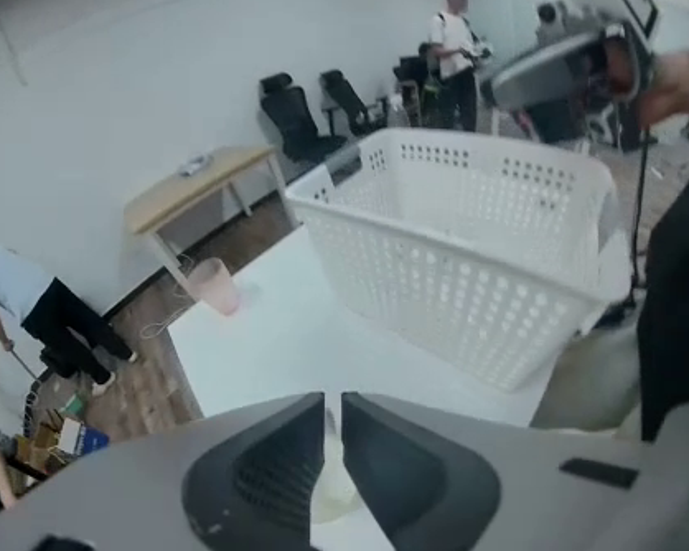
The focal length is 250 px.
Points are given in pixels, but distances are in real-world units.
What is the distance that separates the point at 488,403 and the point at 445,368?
74 mm

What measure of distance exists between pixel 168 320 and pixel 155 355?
298 millimetres

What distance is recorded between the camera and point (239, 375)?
0.381 m

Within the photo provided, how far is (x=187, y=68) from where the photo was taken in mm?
1493

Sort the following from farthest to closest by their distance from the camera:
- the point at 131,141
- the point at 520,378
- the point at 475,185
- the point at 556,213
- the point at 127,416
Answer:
the point at 131,141
the point at 127,416
the point at 475,185
the point at 556,213
the point at 520,378

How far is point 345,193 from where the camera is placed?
0.380 metres

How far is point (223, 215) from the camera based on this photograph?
232.0cm

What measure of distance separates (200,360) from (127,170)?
2.118m

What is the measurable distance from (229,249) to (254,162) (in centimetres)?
95.9

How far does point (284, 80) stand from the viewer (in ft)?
6.748

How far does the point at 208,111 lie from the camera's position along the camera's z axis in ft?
5.893

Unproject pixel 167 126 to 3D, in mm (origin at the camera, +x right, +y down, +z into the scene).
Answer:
(-1467, -1262, 1609)

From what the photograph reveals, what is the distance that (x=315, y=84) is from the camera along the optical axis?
241.4cm

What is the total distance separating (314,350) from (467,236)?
13.59 inches

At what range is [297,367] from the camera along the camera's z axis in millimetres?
376

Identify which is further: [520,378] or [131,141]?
[131,141]

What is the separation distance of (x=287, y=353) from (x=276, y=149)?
2.605 metres

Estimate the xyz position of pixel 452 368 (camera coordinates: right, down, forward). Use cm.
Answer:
(15.3, 13.1, 32.7)

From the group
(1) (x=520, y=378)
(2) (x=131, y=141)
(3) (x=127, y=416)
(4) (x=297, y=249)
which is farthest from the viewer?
(2) (x=131, y=141)

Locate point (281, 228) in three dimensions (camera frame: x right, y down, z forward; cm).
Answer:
(-57.0, -42.6, 217.6)

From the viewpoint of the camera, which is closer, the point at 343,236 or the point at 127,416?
the point at 343,236

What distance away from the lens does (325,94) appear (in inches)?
100.70

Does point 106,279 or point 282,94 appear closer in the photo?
point 106,279
